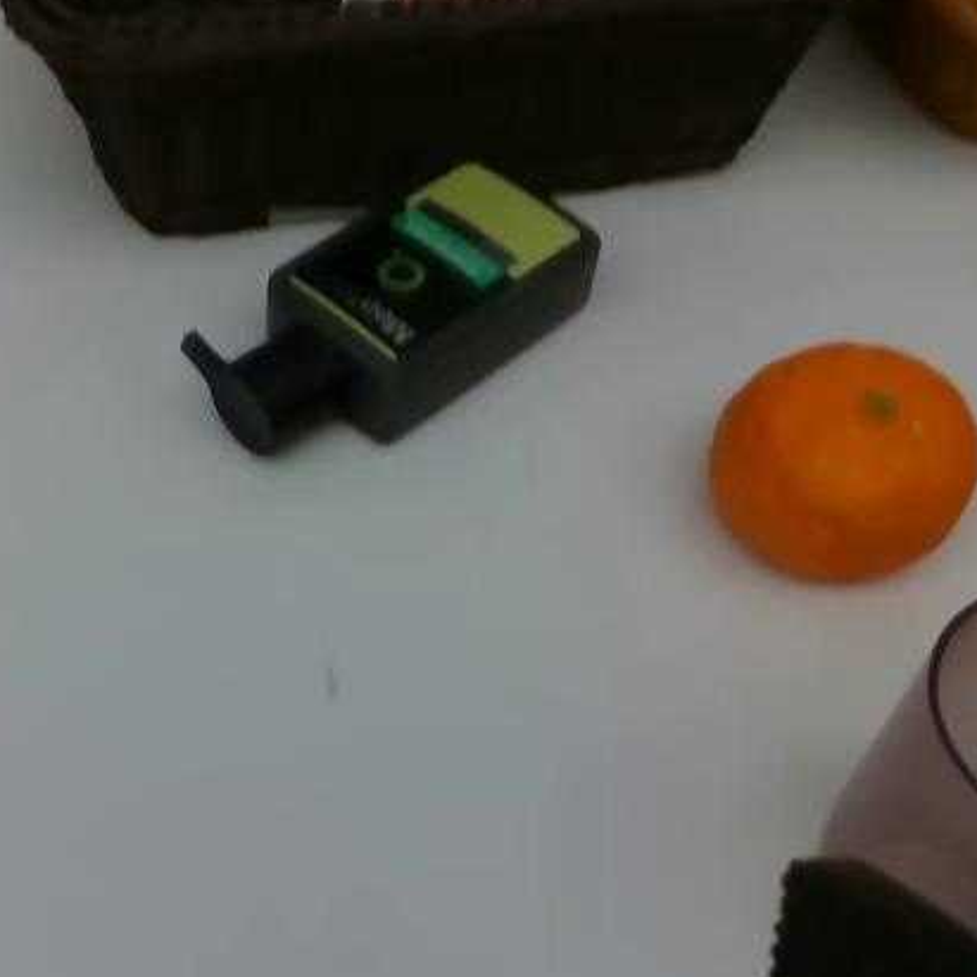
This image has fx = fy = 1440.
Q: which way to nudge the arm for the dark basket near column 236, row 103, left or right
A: left
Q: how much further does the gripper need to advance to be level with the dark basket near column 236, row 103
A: 39.0 centimetres
